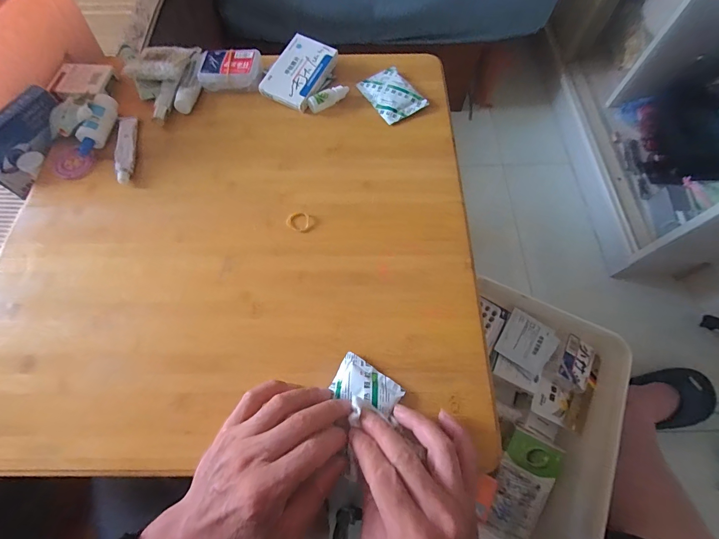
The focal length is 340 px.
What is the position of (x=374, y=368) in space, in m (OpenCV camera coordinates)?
(0.016, 0.100, 0.340)

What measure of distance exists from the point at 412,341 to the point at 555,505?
0.379 metres

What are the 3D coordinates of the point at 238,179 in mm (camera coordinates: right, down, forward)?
(-159, -118, 444)

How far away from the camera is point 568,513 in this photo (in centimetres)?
46.3

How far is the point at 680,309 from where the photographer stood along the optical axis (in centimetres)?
94.1

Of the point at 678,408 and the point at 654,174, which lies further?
the point at 654,174

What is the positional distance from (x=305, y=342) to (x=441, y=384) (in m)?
0.147

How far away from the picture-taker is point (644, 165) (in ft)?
3.226

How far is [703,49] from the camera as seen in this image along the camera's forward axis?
91.1 cm

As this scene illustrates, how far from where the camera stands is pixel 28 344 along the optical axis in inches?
14.38

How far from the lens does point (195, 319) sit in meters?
0.367

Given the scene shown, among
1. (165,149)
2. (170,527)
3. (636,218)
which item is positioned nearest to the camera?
(170,527)

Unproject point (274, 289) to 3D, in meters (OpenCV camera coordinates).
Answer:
(-0.095, 0.023, 0.380)

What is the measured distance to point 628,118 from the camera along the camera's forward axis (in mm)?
1074

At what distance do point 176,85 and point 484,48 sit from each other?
1.198m

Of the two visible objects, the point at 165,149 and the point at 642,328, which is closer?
the point at 165,149

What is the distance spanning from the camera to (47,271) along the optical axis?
40.0 centimetres

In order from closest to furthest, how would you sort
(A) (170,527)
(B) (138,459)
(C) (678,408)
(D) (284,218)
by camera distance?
(A) (170,527) < (B) (138,459) < (D) (284,218) < (C) (678,408)

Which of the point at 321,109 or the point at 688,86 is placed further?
the point at 688,86

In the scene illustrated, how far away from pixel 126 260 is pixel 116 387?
14.6 centimetres

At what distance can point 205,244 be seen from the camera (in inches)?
15.90

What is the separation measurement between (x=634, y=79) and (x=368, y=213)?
116.7cm

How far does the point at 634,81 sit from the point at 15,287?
1535 mm
